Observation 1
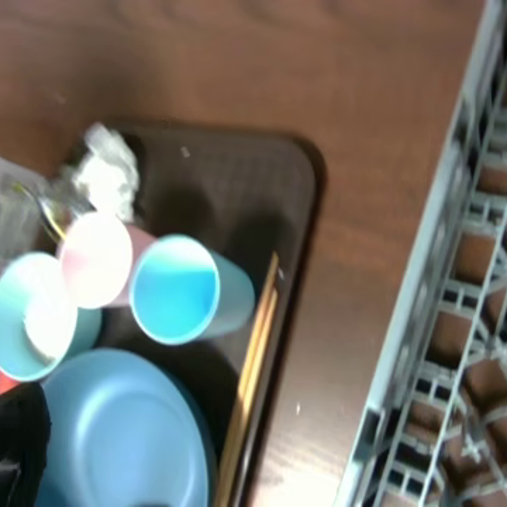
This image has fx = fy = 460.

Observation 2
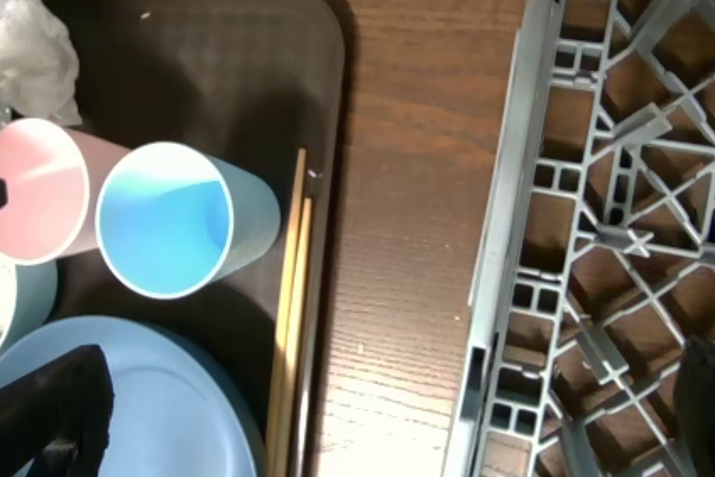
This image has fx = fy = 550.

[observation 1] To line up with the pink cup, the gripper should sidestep left.
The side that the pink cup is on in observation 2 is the left.
